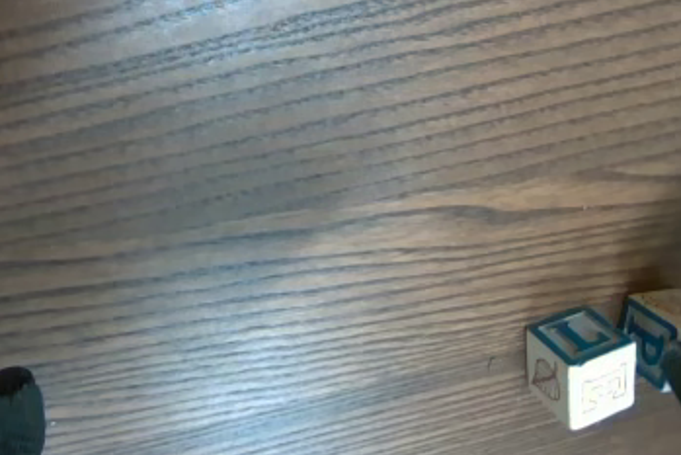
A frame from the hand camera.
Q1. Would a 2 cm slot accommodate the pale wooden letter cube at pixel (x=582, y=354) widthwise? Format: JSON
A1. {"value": false}

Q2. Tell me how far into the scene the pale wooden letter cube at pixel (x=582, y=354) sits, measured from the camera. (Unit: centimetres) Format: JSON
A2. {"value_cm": 23.4}

